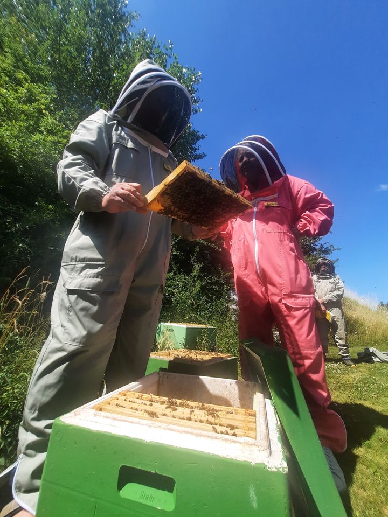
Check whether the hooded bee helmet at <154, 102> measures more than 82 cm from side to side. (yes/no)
no
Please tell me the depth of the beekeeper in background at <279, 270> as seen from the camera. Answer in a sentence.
Judging by eye, the beekeeper in background at <279, 270> is 133 cm from the camera.
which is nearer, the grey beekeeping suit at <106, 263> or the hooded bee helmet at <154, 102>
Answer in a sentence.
Of the grey beekeeping suit at <106, 263> and the hooded bee helmet at <154, 102>, the shallower in depth is the grey beekeeping suit.
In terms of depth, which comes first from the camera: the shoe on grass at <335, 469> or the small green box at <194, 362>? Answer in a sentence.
Between the shoe on grass at <335, 469> and the small green box at <194, 362>, the one that comes first in depth is the shoe on grass.
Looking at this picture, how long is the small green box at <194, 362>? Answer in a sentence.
Physically, the small green box at <194, 362> is about 50 cm in length.
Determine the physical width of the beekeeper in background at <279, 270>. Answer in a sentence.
The span of the beekeeper in background at <279, 270> from edge to edge is 50 cm.
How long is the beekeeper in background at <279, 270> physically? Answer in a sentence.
Physically, the beekeeper in background at <279, 270> is about 166 cm in length.
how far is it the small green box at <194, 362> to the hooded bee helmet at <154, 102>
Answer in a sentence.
A string stretched from the small green box at <194, 362> to the hooded bee helmet at <154, 102> would measure 129 cm.
